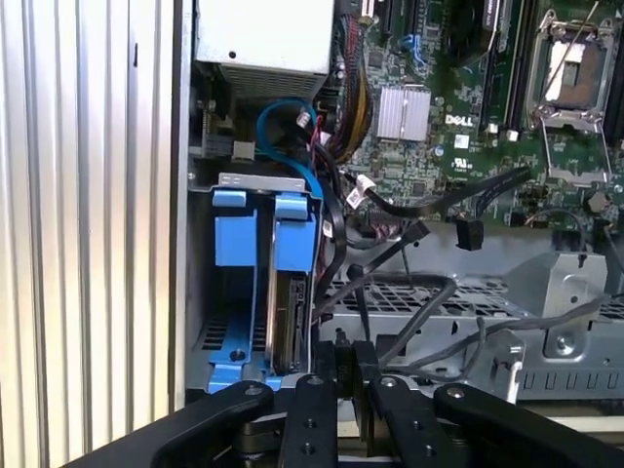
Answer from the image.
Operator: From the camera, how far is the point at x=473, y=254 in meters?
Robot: 0.379 m
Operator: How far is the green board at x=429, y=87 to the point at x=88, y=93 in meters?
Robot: 0.290 m
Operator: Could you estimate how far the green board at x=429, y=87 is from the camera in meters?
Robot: 0.333 m
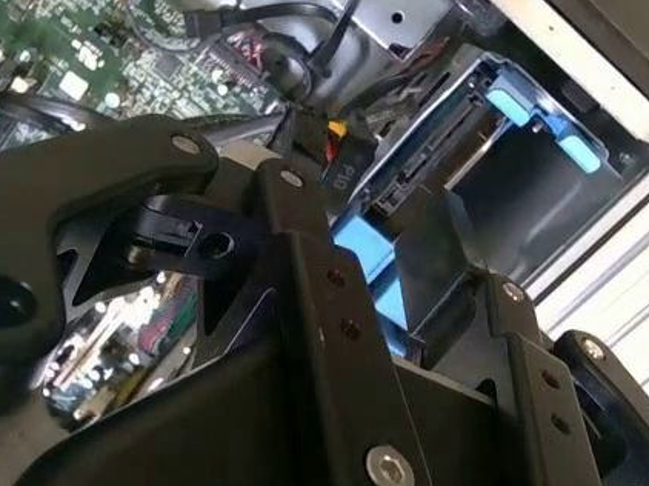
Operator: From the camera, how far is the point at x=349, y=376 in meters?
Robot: 0.074 m
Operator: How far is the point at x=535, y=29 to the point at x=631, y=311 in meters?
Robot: 0.282 m
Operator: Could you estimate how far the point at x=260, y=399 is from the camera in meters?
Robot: 0.075 m
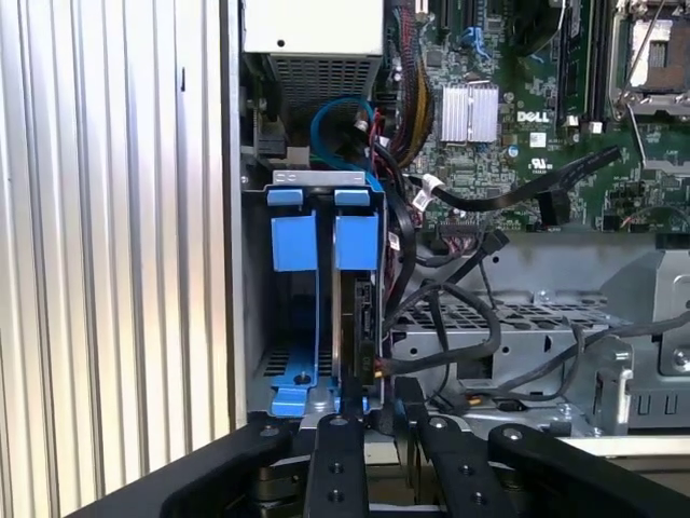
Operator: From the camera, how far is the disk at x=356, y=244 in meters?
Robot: 0.207 m
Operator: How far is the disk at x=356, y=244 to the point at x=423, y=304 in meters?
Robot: 0.162 m
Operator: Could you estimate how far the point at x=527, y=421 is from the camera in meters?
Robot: 0.253 m
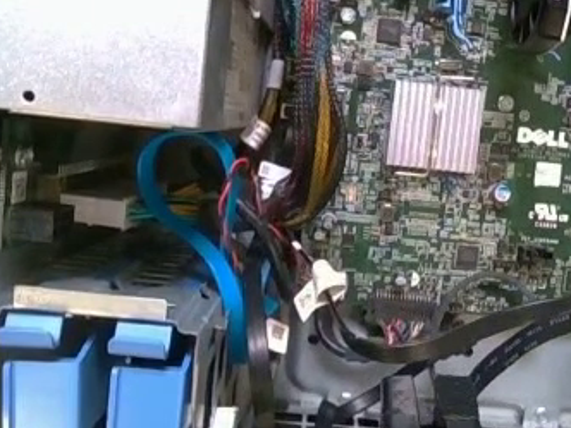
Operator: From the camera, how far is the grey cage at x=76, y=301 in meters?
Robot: 0.205 m
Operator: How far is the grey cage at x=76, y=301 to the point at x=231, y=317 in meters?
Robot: 0.059 m
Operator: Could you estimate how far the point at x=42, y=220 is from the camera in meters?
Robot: 0.220 m
